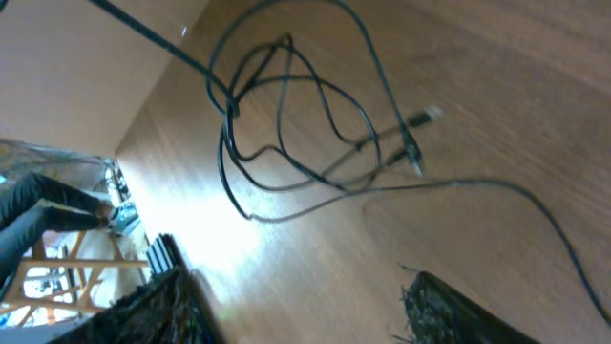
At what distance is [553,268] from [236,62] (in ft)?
1.956

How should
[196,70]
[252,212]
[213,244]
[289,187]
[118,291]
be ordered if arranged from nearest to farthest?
[289,187], [252,212], [213,244], [196,70], [118,291]

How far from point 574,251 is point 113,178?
2.742 m

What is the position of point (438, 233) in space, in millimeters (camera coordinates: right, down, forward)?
(158, 73, 360)

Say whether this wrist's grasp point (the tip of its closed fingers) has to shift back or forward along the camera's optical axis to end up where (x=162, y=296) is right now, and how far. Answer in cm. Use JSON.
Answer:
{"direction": "back", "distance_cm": 1.8}

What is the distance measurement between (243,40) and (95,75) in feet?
1.181

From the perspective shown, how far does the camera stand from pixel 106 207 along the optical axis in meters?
1.717

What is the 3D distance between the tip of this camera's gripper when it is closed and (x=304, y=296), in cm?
37.3

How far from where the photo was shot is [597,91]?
1.009 ft

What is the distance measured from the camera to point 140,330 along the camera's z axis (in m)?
0.068

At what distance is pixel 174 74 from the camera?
755mm

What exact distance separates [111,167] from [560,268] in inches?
108.35

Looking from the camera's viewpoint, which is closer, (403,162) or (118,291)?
(403,162)

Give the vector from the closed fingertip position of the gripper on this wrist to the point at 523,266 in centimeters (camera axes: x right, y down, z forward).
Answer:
(22.4, 6.1, 21.6)

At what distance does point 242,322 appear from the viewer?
490 millimetres

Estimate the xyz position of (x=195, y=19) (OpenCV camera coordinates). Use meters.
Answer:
(-0.261, -0.368, 0.747)

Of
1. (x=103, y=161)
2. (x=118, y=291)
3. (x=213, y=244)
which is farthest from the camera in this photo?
(x=103, y=161)

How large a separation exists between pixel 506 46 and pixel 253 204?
16.39 inches

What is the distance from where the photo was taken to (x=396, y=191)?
0.398 metres

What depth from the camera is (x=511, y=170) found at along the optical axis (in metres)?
0.333

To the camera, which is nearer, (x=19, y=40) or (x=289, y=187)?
(x=289, y=187)

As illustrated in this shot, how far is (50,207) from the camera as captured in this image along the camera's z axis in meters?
1.437

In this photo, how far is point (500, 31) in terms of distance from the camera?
1.207ft

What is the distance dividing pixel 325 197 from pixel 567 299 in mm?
284

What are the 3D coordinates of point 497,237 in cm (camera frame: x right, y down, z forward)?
(20.8, 7.0, 32.7)

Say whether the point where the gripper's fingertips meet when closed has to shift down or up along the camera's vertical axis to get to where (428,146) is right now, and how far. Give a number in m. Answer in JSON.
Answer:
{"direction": "up", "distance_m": 0.066}

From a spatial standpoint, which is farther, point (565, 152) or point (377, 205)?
point (377, 205)
